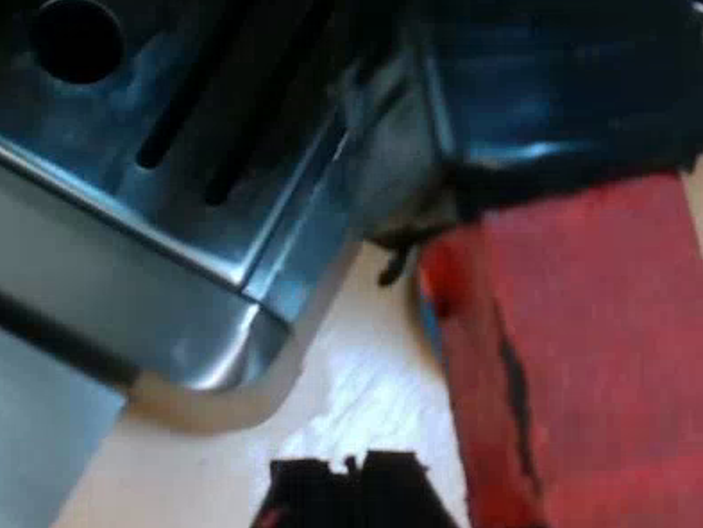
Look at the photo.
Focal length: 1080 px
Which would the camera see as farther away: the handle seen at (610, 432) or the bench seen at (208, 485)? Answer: bench
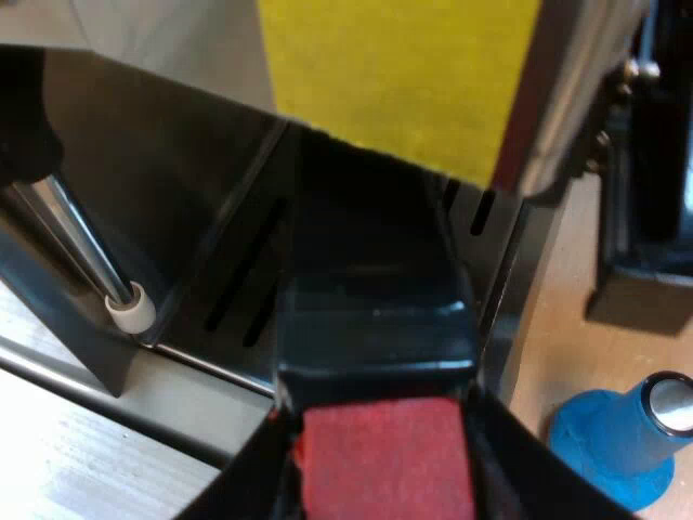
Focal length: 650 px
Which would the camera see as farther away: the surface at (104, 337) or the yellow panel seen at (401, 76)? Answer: surface at (104, 337)
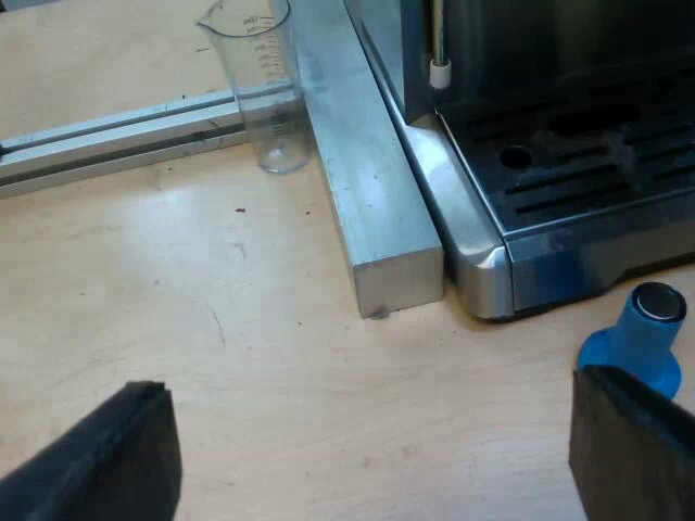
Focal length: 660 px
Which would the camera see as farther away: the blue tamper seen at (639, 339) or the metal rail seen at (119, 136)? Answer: metal rail
